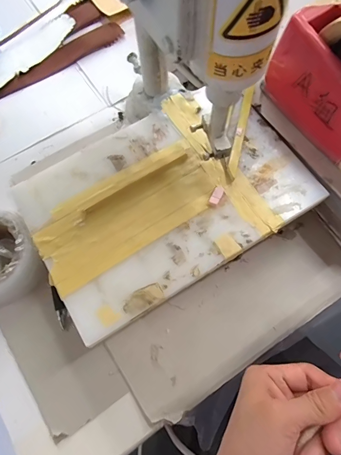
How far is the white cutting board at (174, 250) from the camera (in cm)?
36.2
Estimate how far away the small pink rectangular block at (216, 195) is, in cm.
35.9
